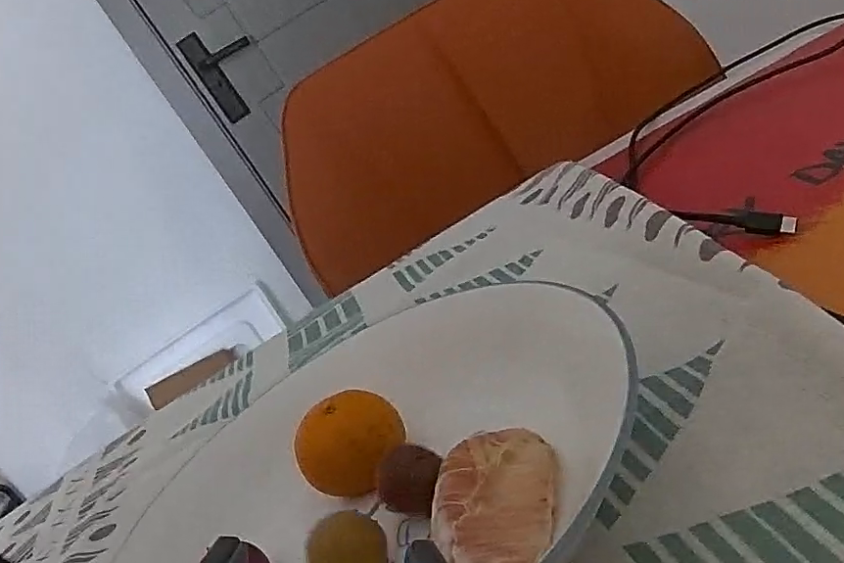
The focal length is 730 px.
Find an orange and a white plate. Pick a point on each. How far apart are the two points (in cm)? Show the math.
Orange: at (347, 435), depth: about 26.8 cm
White plate: at (515, 355), depth: about 25.8 cm
Gap in the image plane: about 6.7 cm
Depth gap = 26.8 - 25.8 = 1.0 cm
Total distance = sqrt(gap in the image plane^2 + depth gap^2) = sqrt(6.7^2 + 1.0^2) = 6.8 cm
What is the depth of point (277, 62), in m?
1.564
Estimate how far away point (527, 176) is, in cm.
73.9
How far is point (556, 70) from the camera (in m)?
0.695
